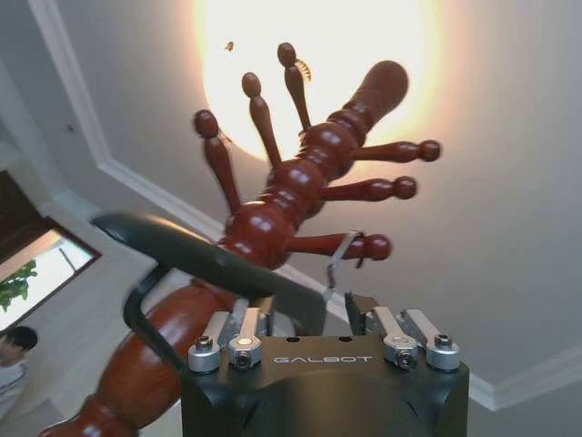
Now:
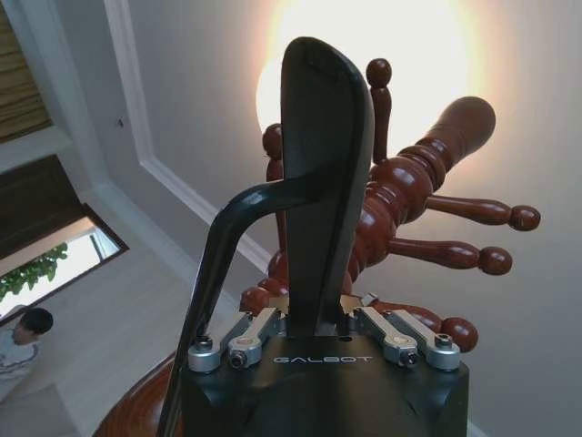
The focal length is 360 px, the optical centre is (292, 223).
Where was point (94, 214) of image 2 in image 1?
[58, 226]
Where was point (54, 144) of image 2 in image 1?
[3, 160]
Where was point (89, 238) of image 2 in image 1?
[58, 252]
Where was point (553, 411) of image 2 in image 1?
[516, 335]
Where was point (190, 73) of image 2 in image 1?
[134, 68]
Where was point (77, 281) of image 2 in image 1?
[54, 296]
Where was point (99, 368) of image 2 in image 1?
[93, 376]
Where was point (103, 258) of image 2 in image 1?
[76, 268]
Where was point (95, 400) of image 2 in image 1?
hidden
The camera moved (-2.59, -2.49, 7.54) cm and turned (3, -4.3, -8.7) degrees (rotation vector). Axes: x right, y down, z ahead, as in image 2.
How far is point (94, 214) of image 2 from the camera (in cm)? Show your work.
In image 1: (58, 226)
Lens distortion: small
With the camera's turn undone = (58, 226) rotated by (-3, 4.3, 8.7) degrees = (95, 212)
Parallax in y = 212 - 214 = -2 px, too small to triangulate
Depth by eye ~ 425.3 cm
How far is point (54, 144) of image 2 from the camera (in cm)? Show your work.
In image 1: (3, 160)
Lens distortion: small
With the camera's turn undone = (3, 160) rotated by (-3, 4.3, 8.7) degrees = (58, 144)
Parallax in x = 58 - 54 = 4 px, too small to triangulate
Depth by eye ~ 377.7 cm
